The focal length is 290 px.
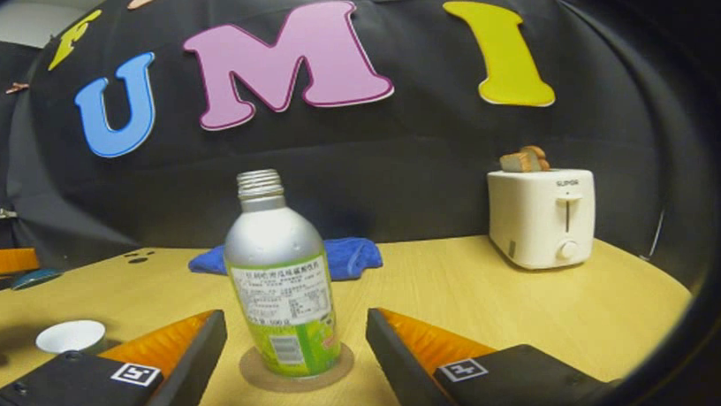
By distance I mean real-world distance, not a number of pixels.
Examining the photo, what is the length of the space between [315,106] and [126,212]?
0.545 m

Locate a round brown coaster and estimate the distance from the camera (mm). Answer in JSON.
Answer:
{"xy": [336, 371], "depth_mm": 205}

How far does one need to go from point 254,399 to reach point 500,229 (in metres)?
0.416

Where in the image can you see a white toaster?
[542, 217]

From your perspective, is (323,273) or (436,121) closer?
(323,273)

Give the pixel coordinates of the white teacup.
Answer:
[72, 335]

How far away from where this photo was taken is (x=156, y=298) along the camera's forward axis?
0.345 meters

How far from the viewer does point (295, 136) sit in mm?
468

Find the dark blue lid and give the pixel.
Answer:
[34, 276]

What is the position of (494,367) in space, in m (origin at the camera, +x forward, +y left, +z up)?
(0.076, -0.053, -0.064)

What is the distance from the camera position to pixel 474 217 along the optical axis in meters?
0.517

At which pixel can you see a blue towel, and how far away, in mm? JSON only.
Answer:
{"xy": [348, 253], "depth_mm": 460}

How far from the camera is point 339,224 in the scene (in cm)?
53.3

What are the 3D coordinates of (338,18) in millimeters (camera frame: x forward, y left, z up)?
(396, 12, 371)

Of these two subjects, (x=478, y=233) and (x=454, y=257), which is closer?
(x=454, y=257)

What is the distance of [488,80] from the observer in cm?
42.4

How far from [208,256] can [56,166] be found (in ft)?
1.682

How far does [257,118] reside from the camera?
454 mm

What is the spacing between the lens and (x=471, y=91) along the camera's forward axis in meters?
0.434

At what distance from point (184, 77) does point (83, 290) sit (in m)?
0.559

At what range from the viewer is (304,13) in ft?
1.285

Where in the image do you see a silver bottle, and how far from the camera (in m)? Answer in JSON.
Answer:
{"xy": [284, 284], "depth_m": 0.169}

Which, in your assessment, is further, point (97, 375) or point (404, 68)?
point (404, 68)
